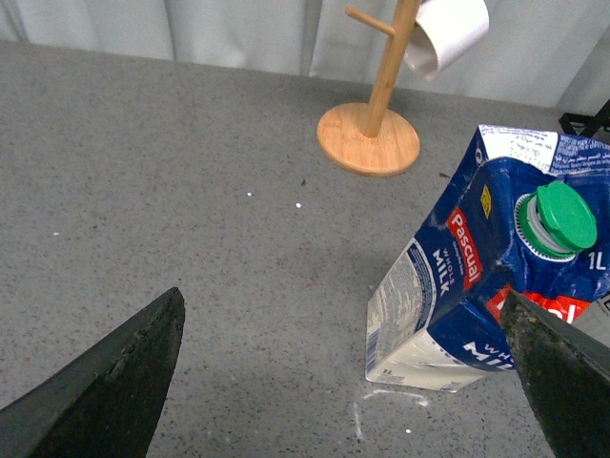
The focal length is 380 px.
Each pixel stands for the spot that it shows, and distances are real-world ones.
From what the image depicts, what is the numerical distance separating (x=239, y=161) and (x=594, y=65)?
1.735 feet

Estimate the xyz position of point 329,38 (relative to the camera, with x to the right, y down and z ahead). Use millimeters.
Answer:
(34, -263, 509)

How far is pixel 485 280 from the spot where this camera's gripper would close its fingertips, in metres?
0.10

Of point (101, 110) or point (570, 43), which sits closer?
point (101, 110)

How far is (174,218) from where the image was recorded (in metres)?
0.37

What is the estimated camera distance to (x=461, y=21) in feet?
1.19

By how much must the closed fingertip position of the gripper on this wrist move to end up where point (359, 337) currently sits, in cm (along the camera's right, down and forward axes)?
(3.6, 6.8, 21.9)

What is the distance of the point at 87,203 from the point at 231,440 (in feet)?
0.86

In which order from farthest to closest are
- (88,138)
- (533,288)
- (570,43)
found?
(570,43) → (88,138) → (533,288)

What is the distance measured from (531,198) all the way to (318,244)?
232mm

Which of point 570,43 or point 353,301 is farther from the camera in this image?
point 570,43

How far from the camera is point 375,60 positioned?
0.54 meters

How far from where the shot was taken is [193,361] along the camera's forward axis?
292 mm

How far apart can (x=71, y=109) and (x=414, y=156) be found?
0.42 metres

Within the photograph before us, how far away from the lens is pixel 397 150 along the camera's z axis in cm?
45.9

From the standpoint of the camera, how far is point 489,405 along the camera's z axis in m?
0.30

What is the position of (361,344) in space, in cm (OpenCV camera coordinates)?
(4.8, 9.2, 31.7)

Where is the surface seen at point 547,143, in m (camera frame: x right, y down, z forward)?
(0.112, -0.042, 0.174)

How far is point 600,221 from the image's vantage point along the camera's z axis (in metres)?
0.16

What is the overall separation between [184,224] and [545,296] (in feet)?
1.00

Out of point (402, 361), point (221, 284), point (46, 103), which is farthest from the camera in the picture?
point (46, 103)

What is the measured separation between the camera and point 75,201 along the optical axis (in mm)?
373

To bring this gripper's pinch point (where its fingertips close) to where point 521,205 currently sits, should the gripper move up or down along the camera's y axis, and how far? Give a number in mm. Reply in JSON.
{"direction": "up", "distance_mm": 31}

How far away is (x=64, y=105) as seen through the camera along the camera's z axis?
459 mm

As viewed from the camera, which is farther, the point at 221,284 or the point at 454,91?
the point at 454,91

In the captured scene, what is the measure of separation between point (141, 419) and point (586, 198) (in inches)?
7.38

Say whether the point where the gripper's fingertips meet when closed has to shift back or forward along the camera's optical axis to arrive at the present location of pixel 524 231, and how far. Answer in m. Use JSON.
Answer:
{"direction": "forward", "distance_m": 0.057}
